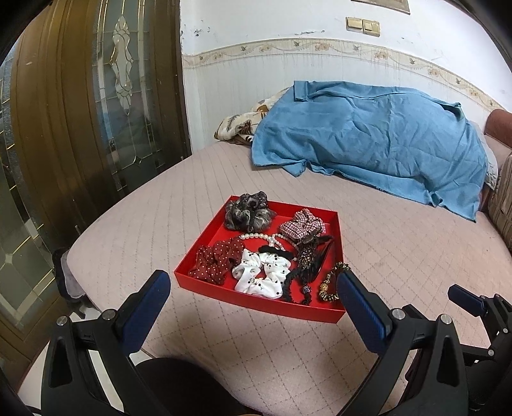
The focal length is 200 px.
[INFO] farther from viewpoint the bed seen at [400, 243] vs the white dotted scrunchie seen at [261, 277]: bed
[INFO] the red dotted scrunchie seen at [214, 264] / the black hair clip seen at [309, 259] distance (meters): 0.139
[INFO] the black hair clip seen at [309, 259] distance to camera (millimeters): 279
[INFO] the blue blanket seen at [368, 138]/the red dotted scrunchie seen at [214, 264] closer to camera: red dotted scrunchie
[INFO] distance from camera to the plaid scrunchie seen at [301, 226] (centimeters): 35.4
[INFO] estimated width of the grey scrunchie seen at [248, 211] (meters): 0.100
